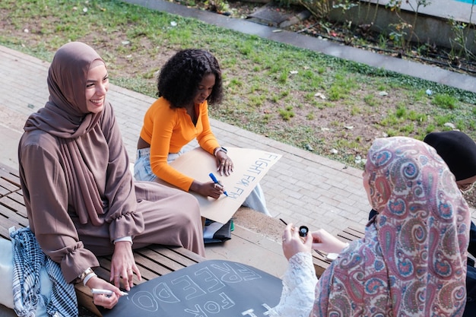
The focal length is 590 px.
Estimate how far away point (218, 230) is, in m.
4.141
